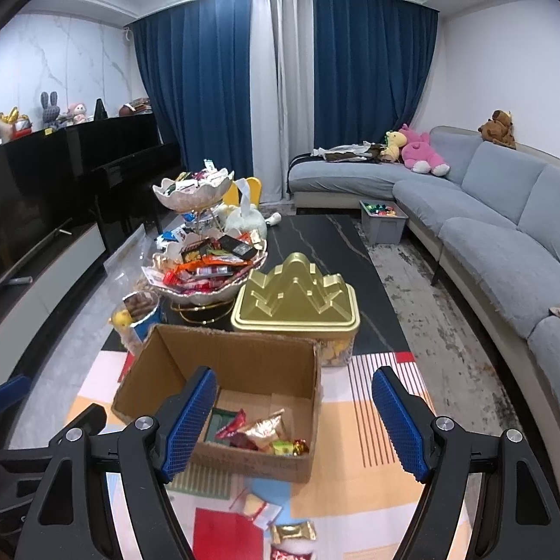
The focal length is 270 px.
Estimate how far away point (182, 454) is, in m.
0.074
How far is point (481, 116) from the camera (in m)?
1.400
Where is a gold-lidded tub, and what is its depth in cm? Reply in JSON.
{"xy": [294, 300], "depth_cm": 40.0}
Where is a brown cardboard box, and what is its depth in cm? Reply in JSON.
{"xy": [265, 374], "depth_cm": 37.2}
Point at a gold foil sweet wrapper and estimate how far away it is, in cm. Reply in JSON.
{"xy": [262, 432], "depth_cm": 30.8}
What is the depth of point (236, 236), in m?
0.665
